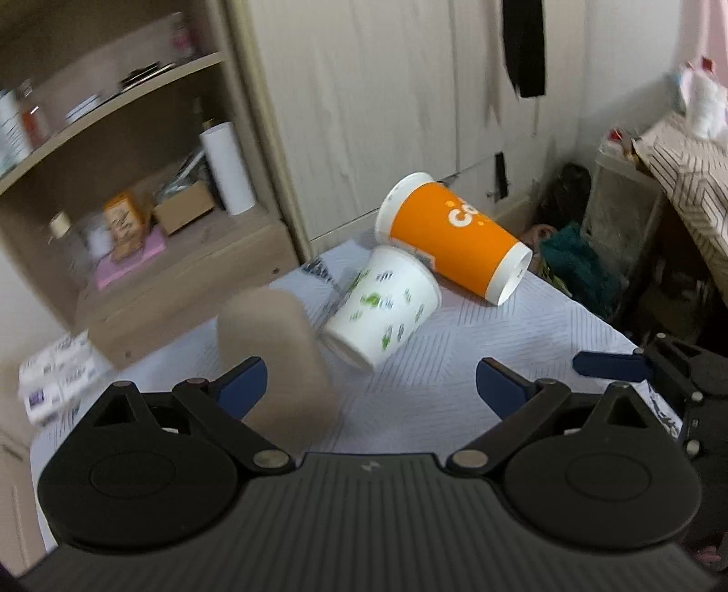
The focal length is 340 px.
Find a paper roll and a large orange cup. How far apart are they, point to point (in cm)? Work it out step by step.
Paper roll: at (223, 155), depth ≈ 53.9 cm
Large orange cup: at (423, 218), depth ≈ 29.8 cm
Offset in the image plane ≈ 35.1 cm
Depth offset = 53.9 − 29.8 = 24.1 cm
Straight-line distance = √(offset in the image plane² + depth offset²) = √(35.1² + 24.1²) = 42.6 cm
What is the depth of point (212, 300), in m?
0.585
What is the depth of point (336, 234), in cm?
63.8
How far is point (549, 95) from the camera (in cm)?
80.1
